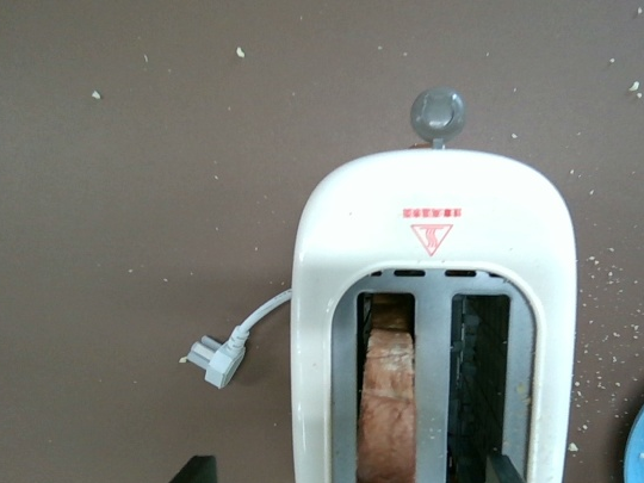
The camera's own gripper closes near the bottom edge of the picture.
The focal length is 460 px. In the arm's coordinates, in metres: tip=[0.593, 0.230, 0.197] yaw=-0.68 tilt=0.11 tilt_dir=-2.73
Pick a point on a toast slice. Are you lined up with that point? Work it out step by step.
Toast slice: pixel (388, 441)
Where the gripper would land: (353, 466)
Gap right in the image ≈ 0.013 m
Gap up in the image ≈ 0.020 m
Image right, in the arm's axes = (cos(yaw), sin(yaw)) = (cos(-0.68), sin(-0.68)) = (0.778, -0.629)
Image up, in the arm's axes = (-sin(yaw), cos(yaw)) = (0.629, 0.778)
Move = gap right * image right + gap up * image up = 0.013 * (0.778, -0.629) + 0.020 * (0.629, 0.778) = (0.023, 0.007) m
Goal = tip + move = (0.593, 0.230) + (0.023, 0.007) = (0.616, 0.237) m
Distance to move = sqrt(0.023^2 + 0.007^2) = 0.024 m
Lined up (within 0.02 m)? 0.024 >= 0.02, so no
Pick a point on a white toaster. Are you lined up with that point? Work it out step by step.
White toaster: pixel (433, 261)
Where the gripper would land: (353, 466)
Gap right in the image ≈ 0.031 m
Gap up in the image ≈ 0.067 m
Image right, in the arm's axes = (cos(yaw), sin(yaw)) = (cos(-0.68), sin(-0.68)) = (0.778, -0.629)
Image up, in the arm's axes = (-sin(yaw), cos(yaw)) = (0.629, 0.778)
Move = gap right * image right + gap up * image up = 0.031 * (0.778, -0.629) + 0.067 * (0.629, 0.778) = (0.066, 0.033) m
Goal = tip + move = (0.593, 0.230) + (0.066, 0.033) = (0.659, 0.263) m
Distance to move = sqrt(0.066^2 + 0.033^2) = 0.074 m
Lined up (within 0.02 m)? 0.074 >= 0.02, so no
